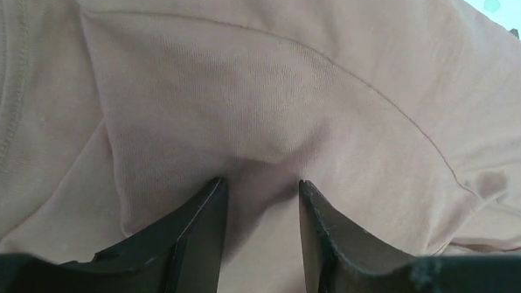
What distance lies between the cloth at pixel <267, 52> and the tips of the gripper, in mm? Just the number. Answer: 56
